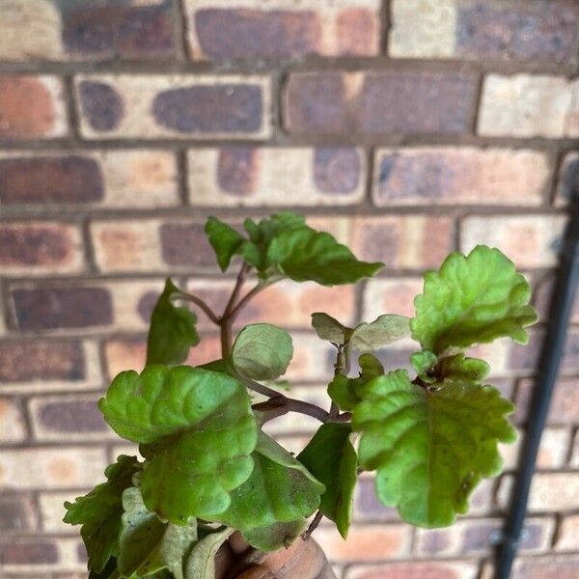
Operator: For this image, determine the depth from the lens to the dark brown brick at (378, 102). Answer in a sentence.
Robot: It's 1.2 m away.
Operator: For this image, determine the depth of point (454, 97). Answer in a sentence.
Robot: It's 1.2 m away.
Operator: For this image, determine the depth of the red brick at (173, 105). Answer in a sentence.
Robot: It's 1.2 m away.
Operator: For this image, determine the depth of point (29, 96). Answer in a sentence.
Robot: It's 1.2 m away.
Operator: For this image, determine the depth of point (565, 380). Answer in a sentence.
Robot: It's 1.4 m away.
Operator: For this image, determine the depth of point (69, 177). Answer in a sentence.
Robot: It's 1.2 m away.
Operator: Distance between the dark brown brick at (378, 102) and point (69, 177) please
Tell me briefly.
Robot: Around 0.4 m.
